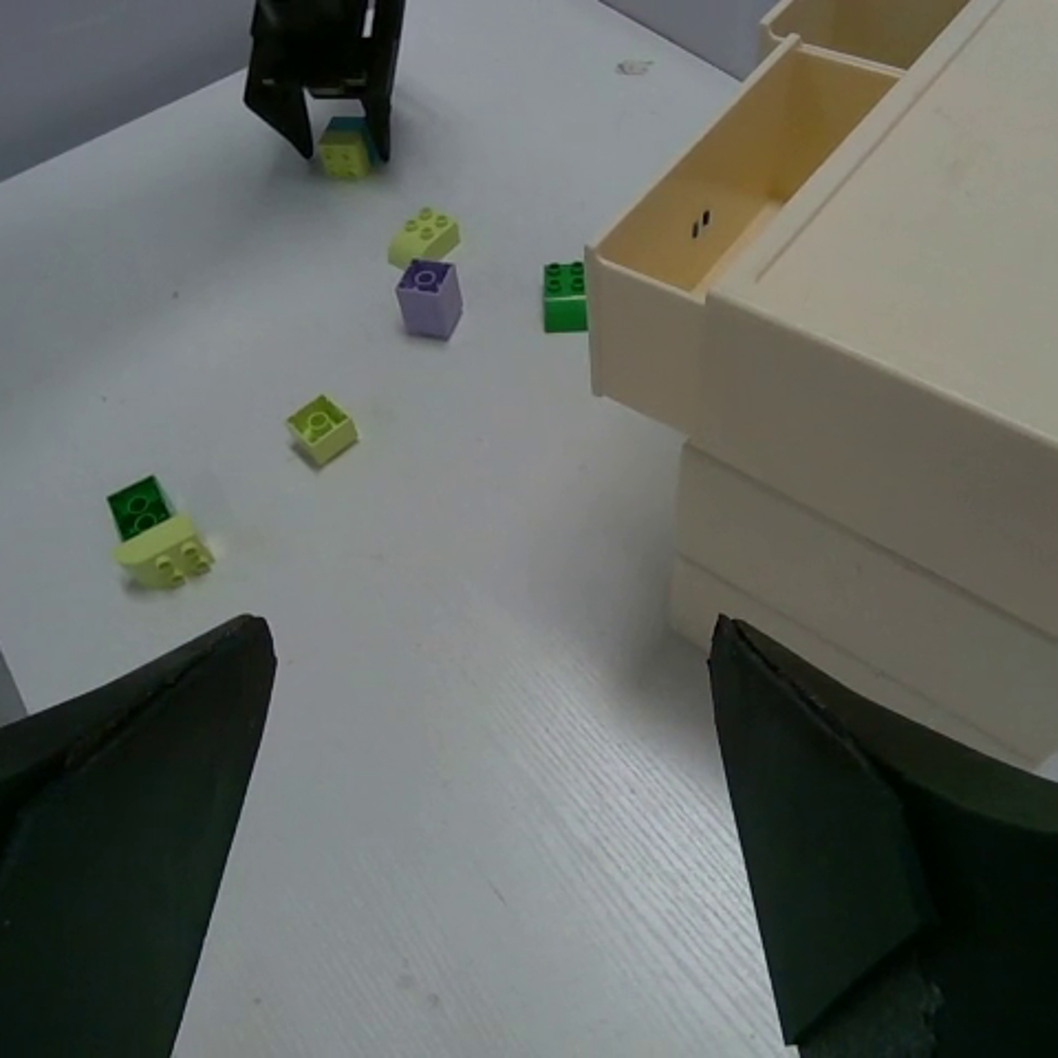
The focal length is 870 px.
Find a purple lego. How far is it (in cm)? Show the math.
Location: (430, 298)
Endpoints: (429, 261), (429, 336)
Size in pixels = 336 - 261 = 75 px
Physical size: about 5.0 cm
Depth = focal length * physical size / size in pixels = 870 * 5.0 / 75 = 58.0 cm
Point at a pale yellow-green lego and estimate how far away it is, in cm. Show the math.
Location: (166, 552)
Endpoints: (130, 573), (201, 538)
Size in pixels = sqrt((201 - 130)^2 + (573 - 538)^2) = 79 px
Physical size: about 4.4 cm
Depth = focal length * physical size / size in pixels = 870 * 4.4 / 79 = 48.5 cm
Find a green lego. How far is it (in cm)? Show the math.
Location: (563, 281)
Endpoints: (566, 263), (566, 331)
Size in pixels = 331 - 263 = 68 px
Physical size: about 4.9 cm
Depth = focal length * physical size / size in pixels = 870 * 4.9 / 68 = 62.7 cm
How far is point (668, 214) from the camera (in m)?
0.32
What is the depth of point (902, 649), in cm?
33.9
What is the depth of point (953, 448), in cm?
25.1
